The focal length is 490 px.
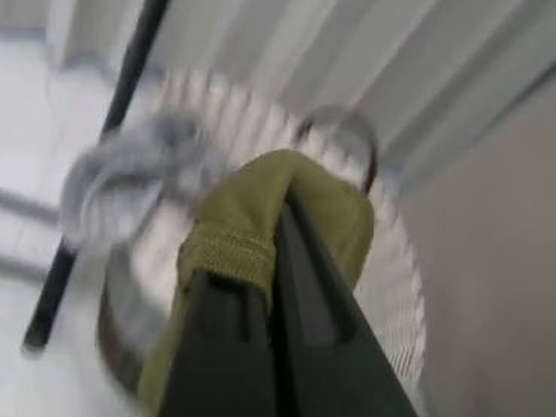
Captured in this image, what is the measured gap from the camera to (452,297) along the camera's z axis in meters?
1.220

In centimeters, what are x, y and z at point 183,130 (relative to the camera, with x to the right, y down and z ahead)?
(-10.4, -8.5, 51.8)

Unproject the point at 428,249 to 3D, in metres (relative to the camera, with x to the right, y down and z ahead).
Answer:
(0.387, 0.106, 1.334)

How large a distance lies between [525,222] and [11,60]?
4.250 ft

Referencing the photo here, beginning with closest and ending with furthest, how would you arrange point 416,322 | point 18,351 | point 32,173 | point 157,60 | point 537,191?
point 416,322 < point 18,351 < point 32,173 < point 537,191 < point 157,60

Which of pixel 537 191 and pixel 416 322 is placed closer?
pixel 416 322

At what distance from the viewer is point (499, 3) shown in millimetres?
1252

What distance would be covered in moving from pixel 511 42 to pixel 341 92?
446 millimetres

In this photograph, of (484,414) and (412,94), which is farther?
(412,94)

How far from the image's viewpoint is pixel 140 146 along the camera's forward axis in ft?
1.733

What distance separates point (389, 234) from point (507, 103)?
3.041ft

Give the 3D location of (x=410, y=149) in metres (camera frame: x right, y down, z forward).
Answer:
(0.414, -0.188, 1.619)

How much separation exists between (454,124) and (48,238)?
1193 mm

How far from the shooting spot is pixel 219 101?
2.563 feet

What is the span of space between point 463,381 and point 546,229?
37.0cm

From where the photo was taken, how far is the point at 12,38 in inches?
48.08

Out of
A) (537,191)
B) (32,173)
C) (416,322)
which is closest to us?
(416,322)

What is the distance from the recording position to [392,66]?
135.4 centimetres

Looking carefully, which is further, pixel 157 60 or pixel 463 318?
pixel 157 60

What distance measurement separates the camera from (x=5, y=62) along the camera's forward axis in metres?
1.159

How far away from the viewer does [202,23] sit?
1.254 m

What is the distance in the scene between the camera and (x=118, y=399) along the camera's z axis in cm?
82.2

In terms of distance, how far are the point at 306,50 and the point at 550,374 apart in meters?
0.892
